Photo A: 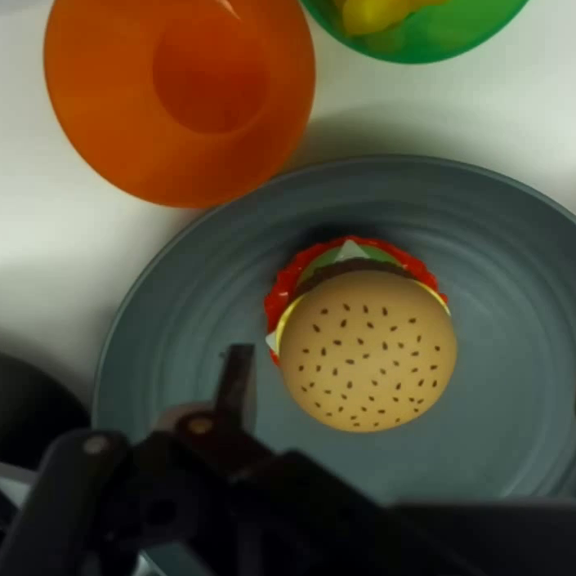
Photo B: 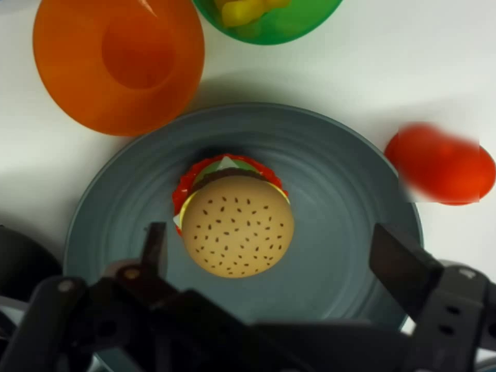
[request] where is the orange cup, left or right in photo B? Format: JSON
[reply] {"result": "left"}
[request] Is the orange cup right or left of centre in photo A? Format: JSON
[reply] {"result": "left"}
